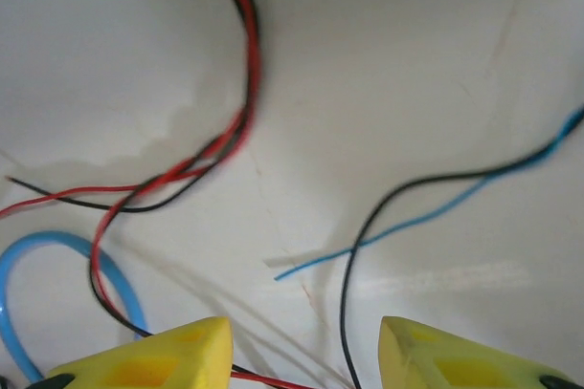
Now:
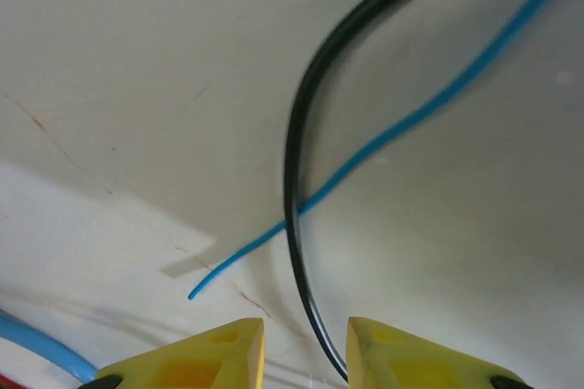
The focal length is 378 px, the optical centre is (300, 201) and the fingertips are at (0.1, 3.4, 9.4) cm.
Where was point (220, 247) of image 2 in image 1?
[309, 254]
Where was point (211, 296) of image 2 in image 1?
[284, 283]
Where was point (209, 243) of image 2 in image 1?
[304, 251]
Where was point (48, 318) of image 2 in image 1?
[149, 278]
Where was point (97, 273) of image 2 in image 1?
[219, 254]
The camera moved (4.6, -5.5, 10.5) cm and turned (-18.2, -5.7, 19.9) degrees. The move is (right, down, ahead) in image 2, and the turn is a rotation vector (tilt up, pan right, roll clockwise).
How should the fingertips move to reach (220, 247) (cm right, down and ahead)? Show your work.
Same point in image 1: (309, 254)
Lens distortion: small
Corrected for the turn = (309, 254) rotated by (18.2, 5.7, -19.9) degrees = (343, 122)
Shift in y = 122 - 247 = -125 px
Pixels from centre = 122 - 201 = -79 px
Depth = (focal length * move down - pixels from centre * move ahead) / shift = (378 * (-5.5) - (-79) * 10.5) / (-125) = (-2079 - (-829.5)) / (-125) = -1249.5 / (-125) = 10.0 cm
Right of the camera = (x - centre x) * depth / focal length = (220 - 300) * 10.0 / 378 = -2.1 cm
Down from the camera = (y - centre y) * depth / focal length = (247 - 201) * 10.0 / 378 = 1.2 cm
Offset = (right, down, depth) - fingertips = (-2.1, 1.2, 10.0) - (0.1, 3.4, 9.4) = (-2.2, -2.2, 0.6) cm
Between the fingers? maybe
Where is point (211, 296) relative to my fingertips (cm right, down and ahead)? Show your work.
Same point in image 1: (284, 283)
Lens distortion: small
Corrected for the turn = (284, 283) rotated by (18.2, 5.7, -19.9) degrees = (329, 158)
Shift in y = 158 - 296 = -138 px
Pixels from centre = 158 - 201 = -43 px
Depth = (focal length * move down - pixels from centre * move ahead) / shift = (378 * (-5.5) - (-43) * 10.5) / (-138) = (-2079 - (-451.5)) / (-138) = -1627.5 / (-138) = 11.8 cm
Right of the camera = (x - centre x) * depth / focal length = (211 - 300) * 11.8 / 378 = -2.8 cm
Down from the camera = (y - centre y) * depth / focal length = (296 - 201) * 11.8 / 378 = 3.0 cm
Offset = (right, down, depth) - fingertips = (-2.8, 3.0, 11.8) - (0.1, 3.4, 9.4) = (-2.9, -0.4, 2.4) cm
Between the fingers? no
